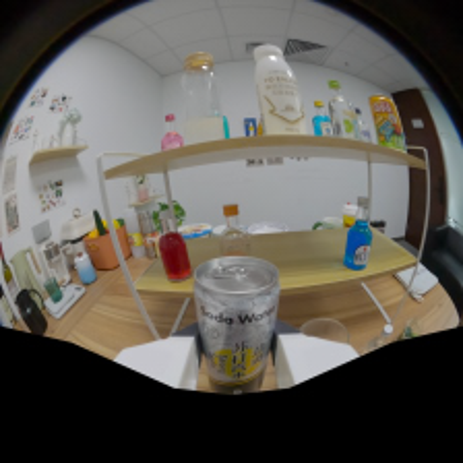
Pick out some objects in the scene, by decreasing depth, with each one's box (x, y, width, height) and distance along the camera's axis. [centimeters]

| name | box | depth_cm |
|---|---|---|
| orange basket | [83, 225, 47, 46] | 56.8 |
| pink liquid bottle | [161, 114, 23, 37] | 27.2 |
| two-tier wooden shelf | [97, 134, 329, 203] | 25.2 |
| blue liquid bottle | [312, 101, 21, 35] | 23.3 |
| red liquid bottle | [159, 211, 33, 70] | 22.4 |
| clear bottle with orange cap | [219, 205, 31, 51] | 20.9 |
| blue liquid bottle | [343, 196, 29, 75] | 19.4 |
| glass jar | [182, 52, 43, 93] | 15.2 |
| clear bottle with green cap | [329, 81, 29, 57] | 14.6 |

